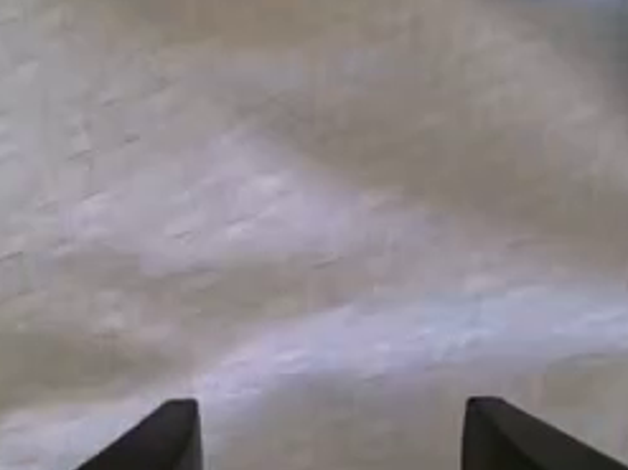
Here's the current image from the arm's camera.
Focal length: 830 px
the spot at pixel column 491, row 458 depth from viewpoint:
9.5 cm.
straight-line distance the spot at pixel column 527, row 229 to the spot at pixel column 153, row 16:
9.2 cm.
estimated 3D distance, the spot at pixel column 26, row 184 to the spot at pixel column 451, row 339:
9.5 cm.
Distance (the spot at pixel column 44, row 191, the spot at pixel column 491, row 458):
11.6 cm.
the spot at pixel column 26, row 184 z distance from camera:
17.4 cm.
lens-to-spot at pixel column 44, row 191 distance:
17.3 cm.
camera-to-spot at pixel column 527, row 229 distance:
16.9 cm.
